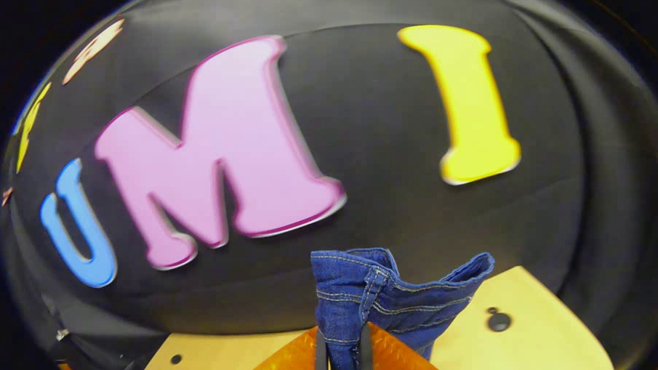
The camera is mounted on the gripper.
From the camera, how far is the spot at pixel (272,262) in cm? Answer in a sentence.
I'd say 36.9 cm.
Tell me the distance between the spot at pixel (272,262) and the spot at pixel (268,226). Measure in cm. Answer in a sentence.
The distance is about 8.1 cm.
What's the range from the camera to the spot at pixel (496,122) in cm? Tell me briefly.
Approximately 30.0 cm.
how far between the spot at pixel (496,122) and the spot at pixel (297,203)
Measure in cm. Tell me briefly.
roughly 35.6 cm
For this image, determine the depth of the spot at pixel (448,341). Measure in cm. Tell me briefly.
27.6 cm, roughly.
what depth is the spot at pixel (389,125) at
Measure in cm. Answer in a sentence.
The camera is 30.6 cm from the spot at pixel (389,125).
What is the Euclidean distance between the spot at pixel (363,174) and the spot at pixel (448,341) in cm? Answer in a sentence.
I'd say 36.1 cm.
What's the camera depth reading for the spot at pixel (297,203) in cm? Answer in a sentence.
The camera is 33.5 cm from the spot at pixel (297,203).
